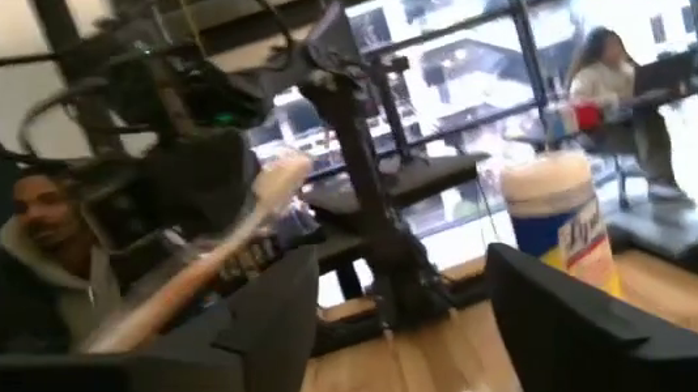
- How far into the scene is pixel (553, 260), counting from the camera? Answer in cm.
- around 49.3 cm
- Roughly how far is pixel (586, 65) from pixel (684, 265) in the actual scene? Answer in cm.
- around 267.1 cm
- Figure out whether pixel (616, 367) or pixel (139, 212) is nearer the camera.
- pixel (616, 367)
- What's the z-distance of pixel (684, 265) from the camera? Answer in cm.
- around 55.1 cm
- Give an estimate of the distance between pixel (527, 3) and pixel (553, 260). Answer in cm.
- around 356.2 cm
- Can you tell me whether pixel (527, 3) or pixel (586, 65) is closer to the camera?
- pixel (586, 65)
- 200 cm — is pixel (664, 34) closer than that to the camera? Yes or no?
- no
